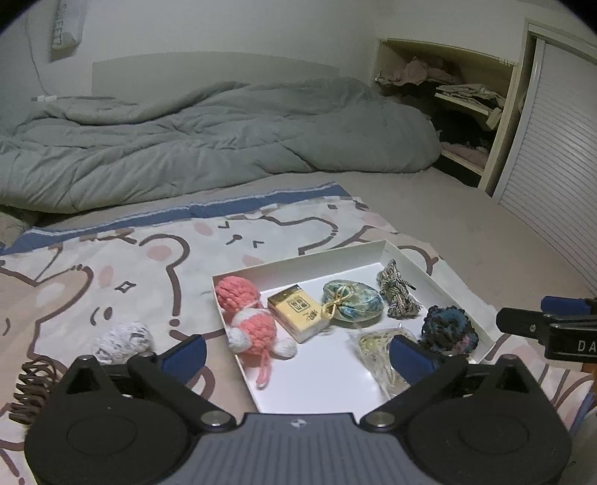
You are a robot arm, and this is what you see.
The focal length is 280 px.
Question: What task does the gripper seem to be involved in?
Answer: Sorting small items into a tray

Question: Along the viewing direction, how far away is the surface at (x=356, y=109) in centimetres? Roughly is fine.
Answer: 102 cm

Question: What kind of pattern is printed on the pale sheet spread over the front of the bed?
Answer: Cartoon animal faces

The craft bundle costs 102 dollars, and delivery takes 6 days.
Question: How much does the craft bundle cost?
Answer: The craft bundle costs 102 dollars.

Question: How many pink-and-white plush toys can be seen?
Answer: One

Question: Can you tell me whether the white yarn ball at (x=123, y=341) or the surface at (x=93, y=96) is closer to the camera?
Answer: The white yarn ball at (x=123, y=341)

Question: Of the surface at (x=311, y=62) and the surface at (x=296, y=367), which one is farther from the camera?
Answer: The surface at (x=311, y=62)

